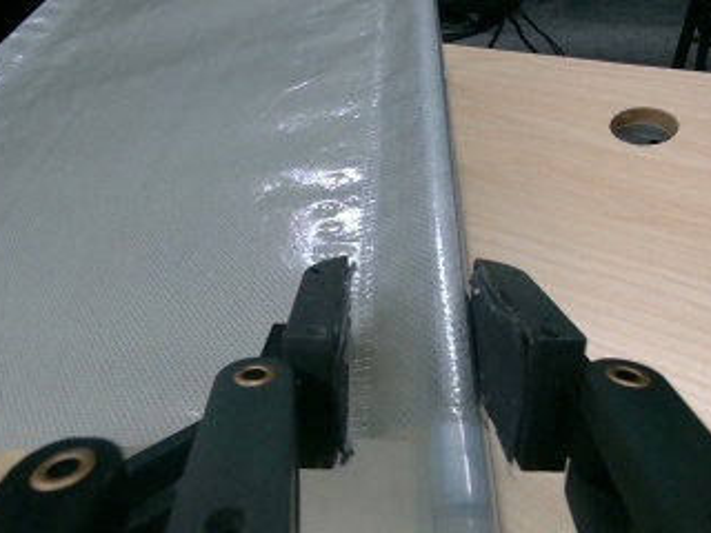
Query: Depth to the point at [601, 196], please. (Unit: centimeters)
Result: 35.1 cm
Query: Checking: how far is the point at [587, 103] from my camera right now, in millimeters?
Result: 419 mm
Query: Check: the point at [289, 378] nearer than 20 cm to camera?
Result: yes
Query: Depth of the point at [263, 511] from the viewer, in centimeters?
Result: 4.7 cm
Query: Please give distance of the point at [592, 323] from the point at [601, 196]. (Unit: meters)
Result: 0.111 m
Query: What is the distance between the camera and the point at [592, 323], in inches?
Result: 11.5 in
